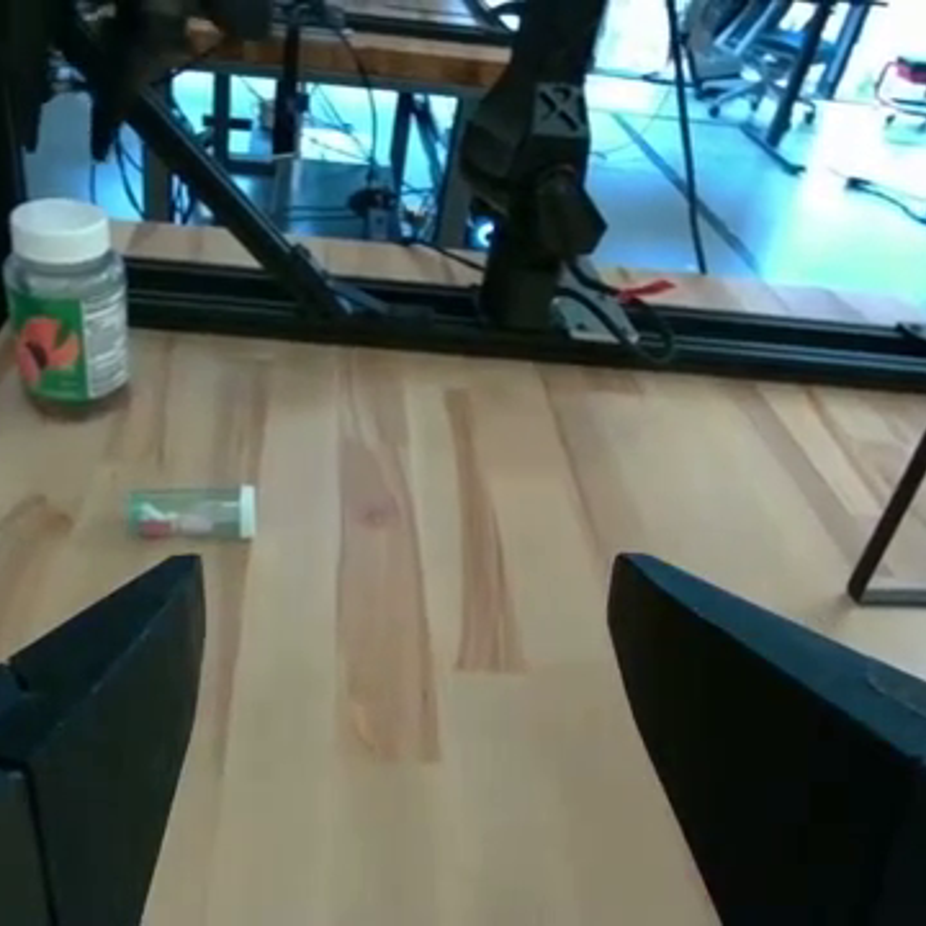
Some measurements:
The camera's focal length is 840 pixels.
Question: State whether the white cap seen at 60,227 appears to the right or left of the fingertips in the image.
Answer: Left.

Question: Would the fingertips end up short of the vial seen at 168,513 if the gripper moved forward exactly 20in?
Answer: Nope.

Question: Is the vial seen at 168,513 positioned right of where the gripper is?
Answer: Nope.

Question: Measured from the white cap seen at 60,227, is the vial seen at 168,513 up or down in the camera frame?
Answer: Down.

